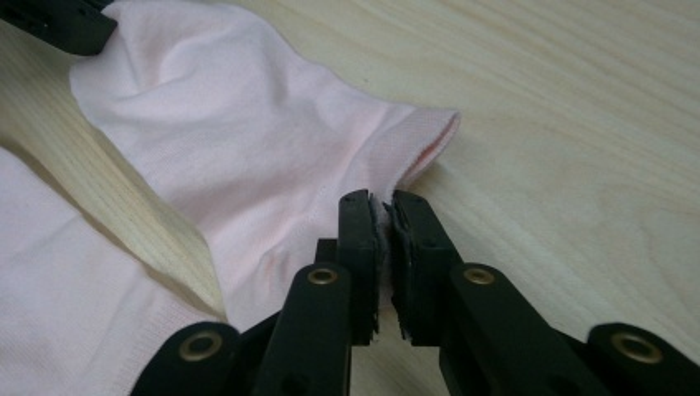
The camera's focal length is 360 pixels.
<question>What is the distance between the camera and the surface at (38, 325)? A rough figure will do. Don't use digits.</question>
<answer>Ten centimetres.</answer>
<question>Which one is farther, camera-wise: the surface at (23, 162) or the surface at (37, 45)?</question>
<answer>The surface at (37, 45).</answer>
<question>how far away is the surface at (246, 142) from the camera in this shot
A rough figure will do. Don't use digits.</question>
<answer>Twelve centimetres.</answer>
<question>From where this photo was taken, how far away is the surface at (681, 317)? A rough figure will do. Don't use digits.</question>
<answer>Eleven centimetres.</answer>
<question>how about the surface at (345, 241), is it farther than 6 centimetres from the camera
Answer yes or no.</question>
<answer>Yes.</answer>
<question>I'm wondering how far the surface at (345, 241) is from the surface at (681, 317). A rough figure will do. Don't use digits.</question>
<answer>Eleven centimetres.</answer>
